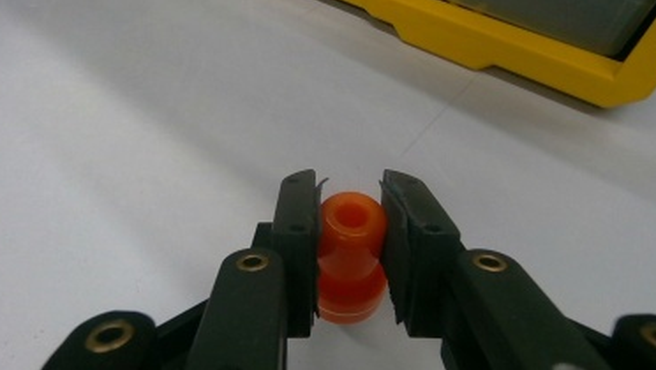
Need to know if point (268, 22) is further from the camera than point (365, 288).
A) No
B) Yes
B)
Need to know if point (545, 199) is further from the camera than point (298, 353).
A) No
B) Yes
B)
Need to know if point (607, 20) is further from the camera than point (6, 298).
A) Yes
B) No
A)
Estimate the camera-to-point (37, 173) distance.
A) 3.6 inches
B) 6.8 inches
B)
